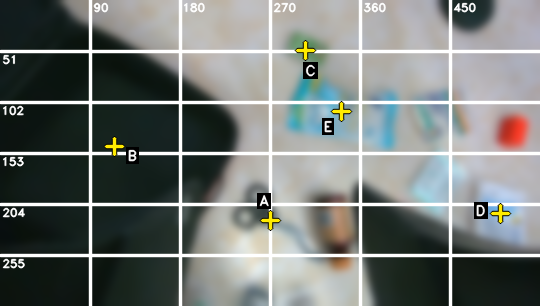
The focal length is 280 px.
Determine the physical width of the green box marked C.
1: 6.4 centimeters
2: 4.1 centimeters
2
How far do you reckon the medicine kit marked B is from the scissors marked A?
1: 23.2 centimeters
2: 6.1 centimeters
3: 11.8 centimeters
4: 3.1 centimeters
1
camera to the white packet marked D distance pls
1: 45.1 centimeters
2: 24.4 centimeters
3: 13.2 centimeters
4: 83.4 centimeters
1
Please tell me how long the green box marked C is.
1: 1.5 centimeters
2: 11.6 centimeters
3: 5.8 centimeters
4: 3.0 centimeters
3
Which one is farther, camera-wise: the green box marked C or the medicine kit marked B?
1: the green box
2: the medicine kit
1
